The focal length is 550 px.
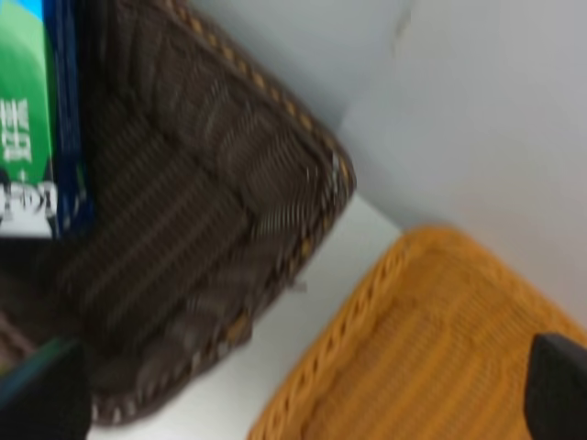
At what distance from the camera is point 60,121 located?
30.6 cm

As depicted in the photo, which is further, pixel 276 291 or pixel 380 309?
pixel 380 309

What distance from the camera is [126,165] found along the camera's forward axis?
0.375 m

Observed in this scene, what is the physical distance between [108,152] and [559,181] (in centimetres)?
27.5

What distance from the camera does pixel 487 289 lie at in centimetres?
33.7

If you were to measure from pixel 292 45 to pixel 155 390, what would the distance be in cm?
20.4

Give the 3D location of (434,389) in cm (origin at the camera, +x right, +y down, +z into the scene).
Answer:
(9.2, 10.7, 36.1)

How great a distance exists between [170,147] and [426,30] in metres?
0.200

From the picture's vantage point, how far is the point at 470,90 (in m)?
0.256

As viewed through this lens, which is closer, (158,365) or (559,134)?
(559,134)

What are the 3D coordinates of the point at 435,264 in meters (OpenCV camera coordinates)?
(0.087, 0.025, 0.339)

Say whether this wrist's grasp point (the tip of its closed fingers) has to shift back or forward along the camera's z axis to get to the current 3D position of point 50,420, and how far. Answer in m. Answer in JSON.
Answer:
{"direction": "back", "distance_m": 0.021}

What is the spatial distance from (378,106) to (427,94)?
3.7 cm

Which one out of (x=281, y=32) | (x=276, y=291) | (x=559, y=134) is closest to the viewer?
(x=559, y=134)

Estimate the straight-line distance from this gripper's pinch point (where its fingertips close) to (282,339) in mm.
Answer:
250

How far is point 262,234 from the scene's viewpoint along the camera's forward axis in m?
0.348

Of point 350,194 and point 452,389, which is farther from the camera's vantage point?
point 452,389

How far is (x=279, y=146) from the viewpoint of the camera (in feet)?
1.058

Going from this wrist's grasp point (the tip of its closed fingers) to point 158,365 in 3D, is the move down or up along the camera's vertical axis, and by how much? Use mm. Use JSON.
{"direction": "down", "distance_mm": 40}

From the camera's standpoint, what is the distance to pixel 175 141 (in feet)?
1.249

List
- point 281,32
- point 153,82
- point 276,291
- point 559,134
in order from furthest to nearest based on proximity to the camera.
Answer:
point 153,82 → point 281,32 → point 276,291 → point 559,134

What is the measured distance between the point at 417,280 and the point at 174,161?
0.593ft

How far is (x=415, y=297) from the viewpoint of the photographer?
14.52 inches

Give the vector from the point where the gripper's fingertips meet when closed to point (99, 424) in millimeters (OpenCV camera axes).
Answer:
(-88, 56, 120)

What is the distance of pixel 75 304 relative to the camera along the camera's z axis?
345mm

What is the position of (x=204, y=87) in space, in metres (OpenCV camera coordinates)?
(-0.053, -0.081, 0.332)

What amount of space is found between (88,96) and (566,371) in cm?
35.7
